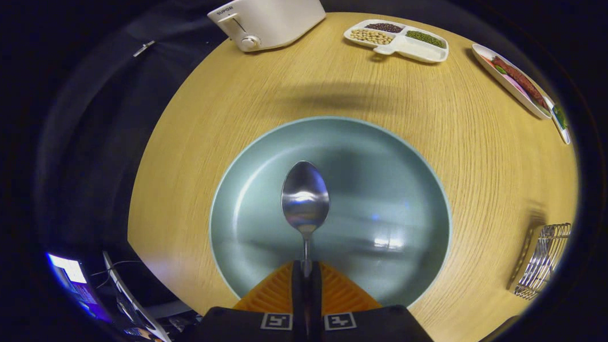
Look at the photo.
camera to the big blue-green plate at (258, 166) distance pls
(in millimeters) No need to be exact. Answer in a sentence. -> Its depth is about 170mm.
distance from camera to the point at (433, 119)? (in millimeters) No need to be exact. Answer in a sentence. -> I'd say 153mm.
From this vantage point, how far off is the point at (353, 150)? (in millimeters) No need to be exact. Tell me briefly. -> Roughly 155mm.
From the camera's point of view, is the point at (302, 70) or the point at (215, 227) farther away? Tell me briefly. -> The point at (302, 70), by depth.
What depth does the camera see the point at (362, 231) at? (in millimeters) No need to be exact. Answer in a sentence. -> The point at (362, 231) sits about 137mm away.
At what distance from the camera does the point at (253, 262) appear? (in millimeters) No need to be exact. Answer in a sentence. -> Its depth is about 153mm.
